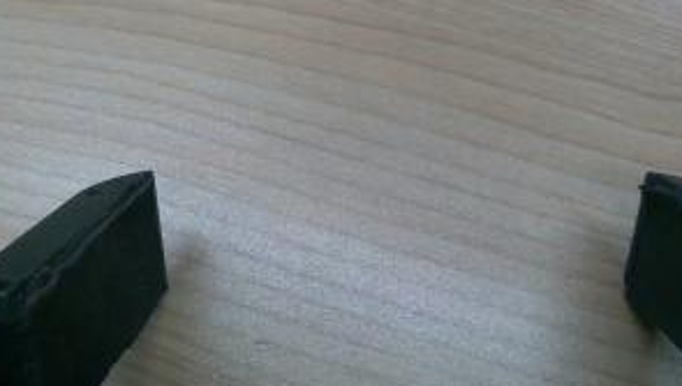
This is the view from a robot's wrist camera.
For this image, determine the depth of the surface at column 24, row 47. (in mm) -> approximately 124mm
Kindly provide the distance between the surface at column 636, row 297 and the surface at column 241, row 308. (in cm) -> approximately 7.5cm
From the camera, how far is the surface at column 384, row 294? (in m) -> approximately 0.101m
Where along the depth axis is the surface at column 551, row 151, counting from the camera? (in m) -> approximately 0.111m
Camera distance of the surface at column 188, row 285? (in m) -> approximately 0.102m
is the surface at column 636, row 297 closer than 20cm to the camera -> yes
